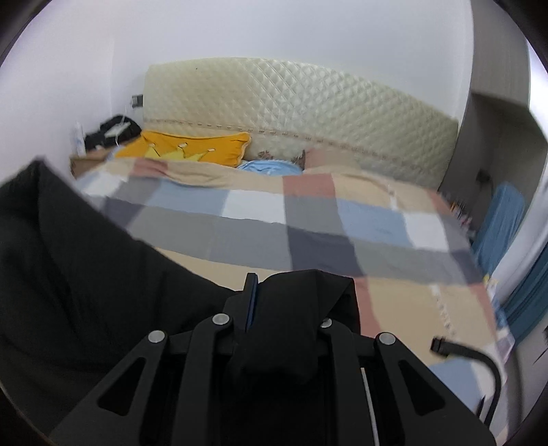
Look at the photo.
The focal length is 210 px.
Input: Pick the nearer of the surface at column 235, row 172 and the surface at column 204, row 349.
Output: the surface at column 204, row 349
Input: What distance separates the surface at column 281, row 127 from the camera? Measure in millimeters.
Output: 923 millimeters
Input: How far away from the viewer does the surface at column 205, row 188 sit? Measure in millimeters.
Output: 696 millimeters
Input: What's the z-distance of the surface at column 130, row 164 from the camera? Measure in millimeters.
Output: 729 millimeters
Input: What is the distance between the camera and the surface at column 140, row 192? Measure in millimeters.
Output: 632 millimeters
